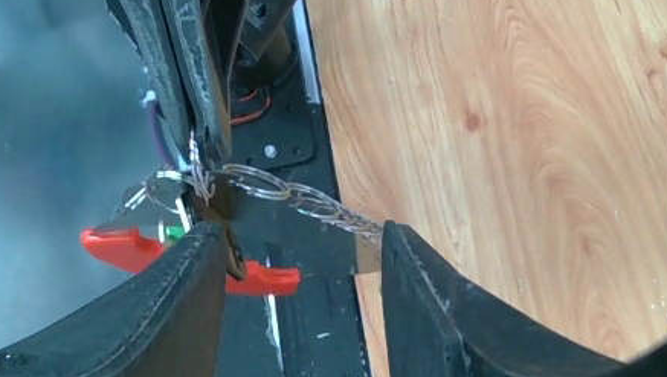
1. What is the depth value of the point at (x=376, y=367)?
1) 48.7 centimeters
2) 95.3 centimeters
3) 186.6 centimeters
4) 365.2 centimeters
1
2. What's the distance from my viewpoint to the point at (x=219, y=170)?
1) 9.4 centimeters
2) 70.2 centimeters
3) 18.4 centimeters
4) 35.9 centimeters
3
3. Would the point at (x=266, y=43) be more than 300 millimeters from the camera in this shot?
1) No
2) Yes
2
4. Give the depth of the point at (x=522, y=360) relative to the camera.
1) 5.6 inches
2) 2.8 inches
2
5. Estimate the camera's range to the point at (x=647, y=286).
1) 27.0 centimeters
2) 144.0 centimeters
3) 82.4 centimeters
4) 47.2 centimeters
4
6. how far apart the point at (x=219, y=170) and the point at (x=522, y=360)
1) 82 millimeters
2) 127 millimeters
2
